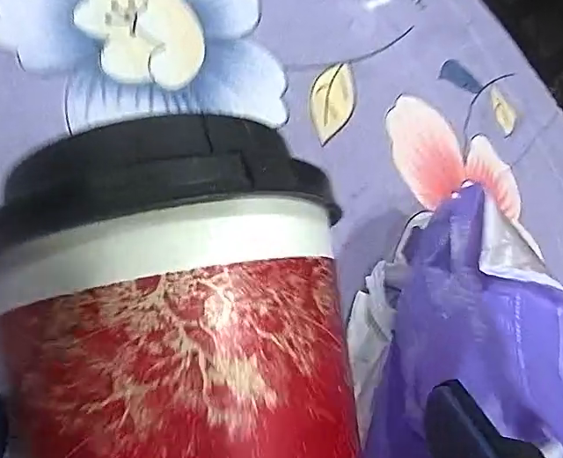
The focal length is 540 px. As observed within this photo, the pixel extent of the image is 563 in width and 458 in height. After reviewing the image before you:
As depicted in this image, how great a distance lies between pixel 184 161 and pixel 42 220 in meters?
0.030

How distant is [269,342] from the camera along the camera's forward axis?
105 millimetres

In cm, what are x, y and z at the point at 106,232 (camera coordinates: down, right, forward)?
(0.1, -3.3, 9.8)

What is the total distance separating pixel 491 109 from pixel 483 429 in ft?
1.102

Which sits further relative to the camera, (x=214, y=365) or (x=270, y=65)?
(x=270, y=65)

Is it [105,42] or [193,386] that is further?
[105,42]

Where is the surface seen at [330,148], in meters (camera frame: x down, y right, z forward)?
(-0.038, 0.024, 0.257)

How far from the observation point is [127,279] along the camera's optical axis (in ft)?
0.320

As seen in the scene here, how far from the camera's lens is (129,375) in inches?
3.79

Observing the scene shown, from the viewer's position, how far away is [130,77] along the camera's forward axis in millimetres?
205

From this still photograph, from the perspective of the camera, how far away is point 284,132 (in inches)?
9.54

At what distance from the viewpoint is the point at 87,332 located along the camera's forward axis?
9.7cm

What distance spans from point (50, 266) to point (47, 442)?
0.038 m

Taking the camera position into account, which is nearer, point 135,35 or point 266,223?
point 266,223

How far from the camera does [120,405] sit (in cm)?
9.6

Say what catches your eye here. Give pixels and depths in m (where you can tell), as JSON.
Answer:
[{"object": "crumpled purple wrapper", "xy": [471, 346]}, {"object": "cup", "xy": [207, 443], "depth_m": 0.096}]

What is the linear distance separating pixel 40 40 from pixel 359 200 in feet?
0.518

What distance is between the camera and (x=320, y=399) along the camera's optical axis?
0.111 meters
